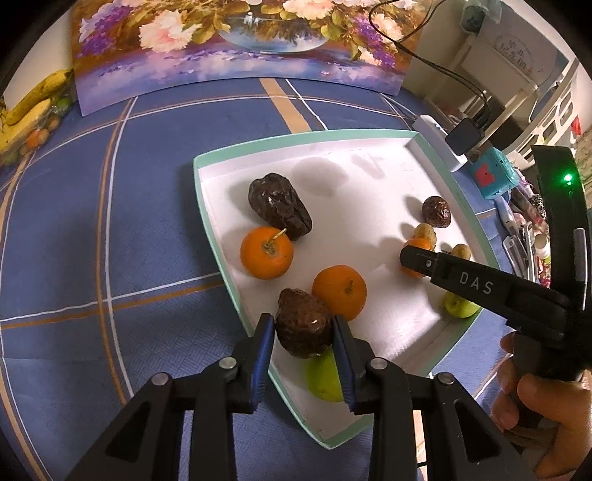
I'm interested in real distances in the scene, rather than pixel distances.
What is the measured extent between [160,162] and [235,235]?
11.4 centimetres

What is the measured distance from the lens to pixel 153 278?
0.14m

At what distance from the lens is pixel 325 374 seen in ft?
0.37

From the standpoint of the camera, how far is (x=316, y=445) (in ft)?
0.39

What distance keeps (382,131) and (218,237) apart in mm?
222

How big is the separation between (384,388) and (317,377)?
0.233 feet

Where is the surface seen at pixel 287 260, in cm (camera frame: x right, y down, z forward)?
(-0.6, 1.3, 14.9)

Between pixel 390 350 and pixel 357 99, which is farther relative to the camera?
pixel 357 99

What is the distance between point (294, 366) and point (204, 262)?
10.0 cm

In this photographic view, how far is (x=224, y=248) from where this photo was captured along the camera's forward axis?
0.17m

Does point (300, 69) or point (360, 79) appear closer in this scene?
point (300, 69)

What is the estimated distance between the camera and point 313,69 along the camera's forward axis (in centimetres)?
30.6

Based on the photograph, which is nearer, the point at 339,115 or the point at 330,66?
the point at 339,115

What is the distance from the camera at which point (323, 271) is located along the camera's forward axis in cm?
15.4

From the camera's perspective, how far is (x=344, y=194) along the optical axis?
21.6 centimetres

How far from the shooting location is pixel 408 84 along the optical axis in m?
0.46

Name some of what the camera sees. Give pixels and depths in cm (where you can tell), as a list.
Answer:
- wrinkled brown avocado (302, 329): 10.3 cm
- orange (339, 292): 14.0 cm
- floral painting (240, 47)
- green fruit (324, 378): 11.3 cm

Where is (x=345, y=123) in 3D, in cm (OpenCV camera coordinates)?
(6.6, -15.9, 27.5)
